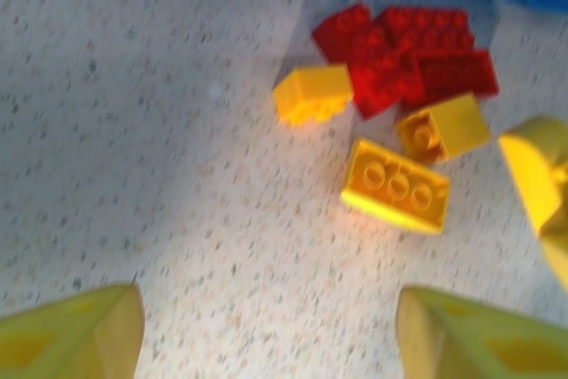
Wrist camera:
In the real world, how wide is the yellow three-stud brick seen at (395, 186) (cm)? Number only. 4
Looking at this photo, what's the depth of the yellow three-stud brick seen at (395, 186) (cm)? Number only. 24
